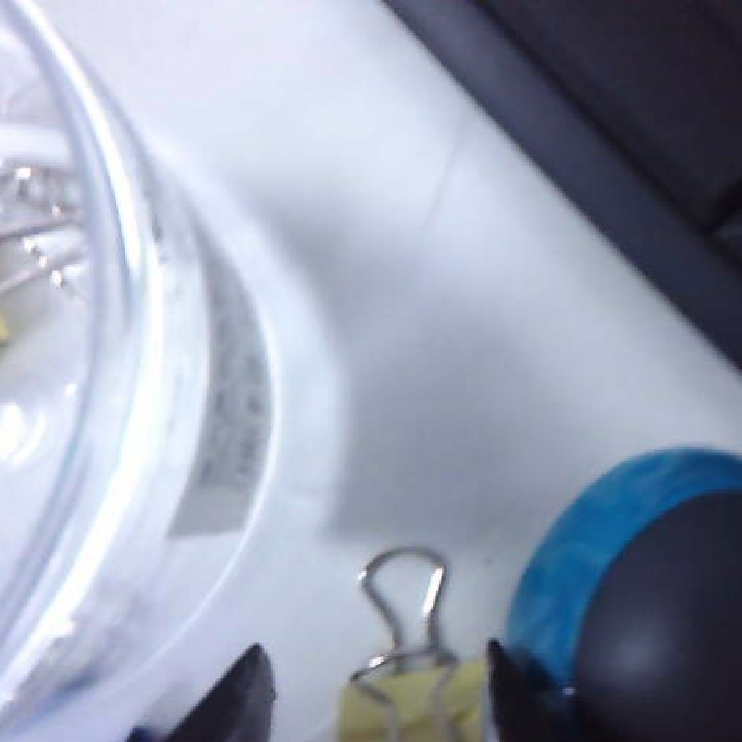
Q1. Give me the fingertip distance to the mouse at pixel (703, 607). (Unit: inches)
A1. 1.6 in

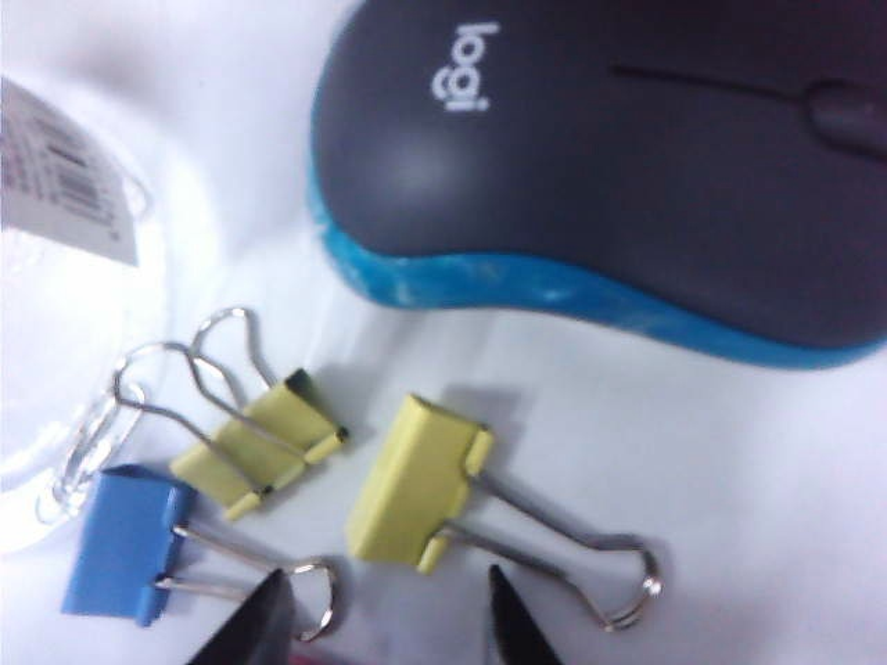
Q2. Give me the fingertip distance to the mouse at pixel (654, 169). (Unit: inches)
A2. 2.7 in

